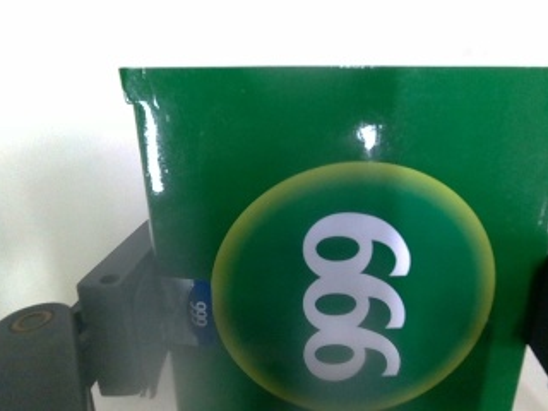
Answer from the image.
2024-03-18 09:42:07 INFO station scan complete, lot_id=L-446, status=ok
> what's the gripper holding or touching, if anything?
looks like a green box
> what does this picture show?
a shiny green box with a yellow-edged circle and sideways white 999 lettering, seen up close between dark gripper parts against a pale background.
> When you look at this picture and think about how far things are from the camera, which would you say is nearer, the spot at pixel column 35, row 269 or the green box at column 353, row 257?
green box at column 353, row 257
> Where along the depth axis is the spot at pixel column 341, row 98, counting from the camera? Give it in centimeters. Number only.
6.4
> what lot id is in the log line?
L-446
